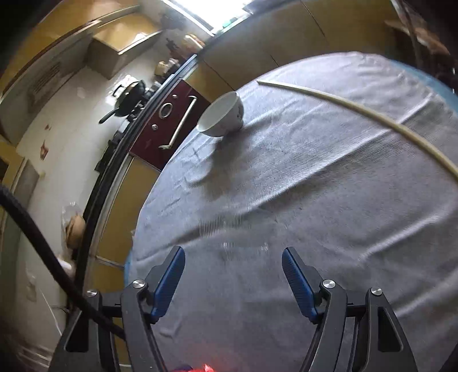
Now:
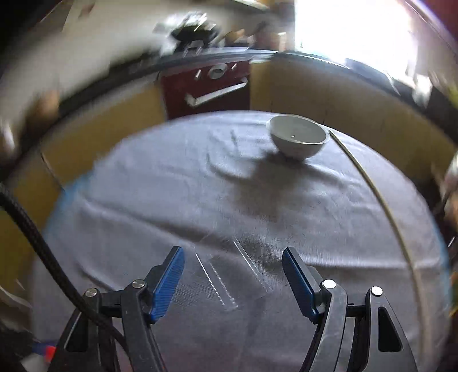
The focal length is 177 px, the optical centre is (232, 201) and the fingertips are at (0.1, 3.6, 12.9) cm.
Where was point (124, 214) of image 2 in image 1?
[157, 252]
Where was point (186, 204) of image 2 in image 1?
[182, 219]
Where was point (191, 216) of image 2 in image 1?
[186, 224]
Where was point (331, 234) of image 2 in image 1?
[277, 166]
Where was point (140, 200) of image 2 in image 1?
[161, 236]
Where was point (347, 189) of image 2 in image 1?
[282, 117]
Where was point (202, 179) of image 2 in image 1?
[186, 196]
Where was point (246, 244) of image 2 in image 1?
[219, 220]
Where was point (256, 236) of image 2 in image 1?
[223, 209]
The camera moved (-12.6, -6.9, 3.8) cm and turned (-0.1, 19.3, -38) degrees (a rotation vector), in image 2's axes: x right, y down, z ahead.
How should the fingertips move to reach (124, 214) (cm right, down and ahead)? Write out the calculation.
In image 1: (157, 252)
Lens distortion: large, but it has little effect on this depth
With the camera's turn undone = (157, 252) rotated by (0.1, -19.3, 38) degrees = (54, 170)
Disparity in x = 54 − 124 = -70 px
Pixels from centre = 54 − 232 = -178 px
Depth = (focal length × move right − pixels from centre × move ahead) / disparity = (177 × (-12.6) − (-178) × 3.8) / (-70) = (-2230.2 − (-676.4)) / (-70) = -1553.8 / (-70) = 22.2 cm
Right of the camera ≈ -15.7 cm
Down from the camera ≈ 1.8 cm
From the fingertips = (right, down, depth) − fingertips = (-15.7, 1.8, 22.2) − (0.1, 3.6, 12.9) = (-15.8, -1.8, 9.3) cm
Between the fingers? no
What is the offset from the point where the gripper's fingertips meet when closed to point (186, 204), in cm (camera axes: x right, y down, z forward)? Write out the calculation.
In image 1: (182, 219)
Lens distortion: small
With the camera's turn undone = (182, 219) rotated by (0.1, -19.3, 38) degrees = (112, 160)
Disparity in x = 112 − 186 = -74 px
Pixels from centre = 112 − 232 = -120 px
Depth = (focal length × move right − pixels from centre × move ahead) / disparity = (177 × (-12.6) − (-120) × 3.8) / (-74) = (-2230.2 − (-456)) / (-74) = -1774.2 / (-74) = 24.0 cm
Right of the camera = (x − centre x) × depth / focal length = (186 − 232) × 24.0 / 177 = -6.2 cm
Down from the camera = (y − centre y) × depth / focal length = (204 − 201) × 24.0 / 177 = 0.4 cm
From the fingertips = (right, down, depth) − fingertips = (-6.2, 0.4, 24.0) − (0.1, 3.6, 12.9) = (-6.3, -3.2, 11.1) cm
Between the fingers? no
